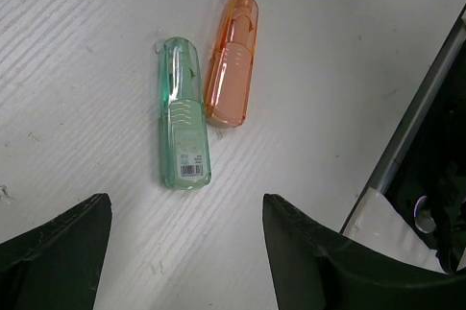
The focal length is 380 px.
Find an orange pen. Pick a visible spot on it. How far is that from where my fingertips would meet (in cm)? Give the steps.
Where the fingertips would meet: pixel (183, 202), depth ~ 14.9 cm
Orange pen: pixel (227, 93), depth ~ 21.8 cm
Ahead = object depth - fingertip depth = 21.8 - 14.9 = 6.9 cm
Right of the fingertips ~ 2.2 cm
Down from the fingertips ~ -5.5 cm
Distance = sqrt(ahead**2 + right**2 + down**2) = sqrt(6.9**2 + 2.2**2 + (-5.5)**2) = 9.1 cm
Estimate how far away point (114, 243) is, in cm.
19.6
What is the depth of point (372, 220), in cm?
27.6
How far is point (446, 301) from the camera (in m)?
0.044
